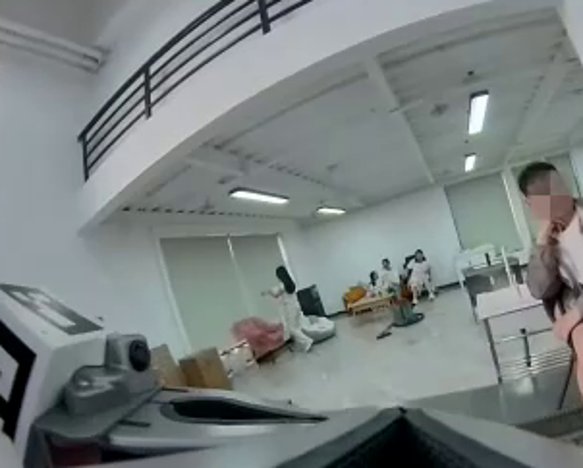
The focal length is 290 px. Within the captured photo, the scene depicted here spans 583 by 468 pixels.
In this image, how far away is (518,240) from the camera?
139.66 inches

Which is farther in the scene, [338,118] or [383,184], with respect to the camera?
[383,184]

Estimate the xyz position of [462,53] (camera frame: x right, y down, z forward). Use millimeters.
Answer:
(1379, -1699, 2120)

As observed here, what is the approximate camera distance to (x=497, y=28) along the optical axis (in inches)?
69.28

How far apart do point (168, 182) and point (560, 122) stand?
587.0cm

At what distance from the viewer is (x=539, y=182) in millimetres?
831

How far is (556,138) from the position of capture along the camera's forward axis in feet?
11.064

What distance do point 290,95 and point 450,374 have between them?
2.882m

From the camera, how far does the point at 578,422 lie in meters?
0.231

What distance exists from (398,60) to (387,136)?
141.7 cm

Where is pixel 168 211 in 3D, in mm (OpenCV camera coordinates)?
(-1904, -355, 4748)

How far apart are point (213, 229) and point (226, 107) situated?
10.912ft

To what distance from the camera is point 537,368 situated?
4.183ft

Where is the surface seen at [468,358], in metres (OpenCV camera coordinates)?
(1.622, 1.209, 2.261)

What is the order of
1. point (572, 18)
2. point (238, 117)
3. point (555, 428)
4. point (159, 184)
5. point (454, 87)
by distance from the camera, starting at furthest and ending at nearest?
1. point (159, 184)
2. point (454, 87)
3. point (238, 117)
4. point (572, 18)
5. point (555, 428)

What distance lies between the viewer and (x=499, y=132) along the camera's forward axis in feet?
11.786

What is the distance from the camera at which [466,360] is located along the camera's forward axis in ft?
7.342

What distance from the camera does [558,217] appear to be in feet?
2.613

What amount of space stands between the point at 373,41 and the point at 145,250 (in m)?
3.918

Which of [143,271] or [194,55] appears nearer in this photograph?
[194,55]

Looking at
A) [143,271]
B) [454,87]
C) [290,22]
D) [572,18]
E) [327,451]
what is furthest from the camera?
[143,271]

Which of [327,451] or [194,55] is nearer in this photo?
[327,451]

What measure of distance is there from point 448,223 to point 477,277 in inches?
44.39
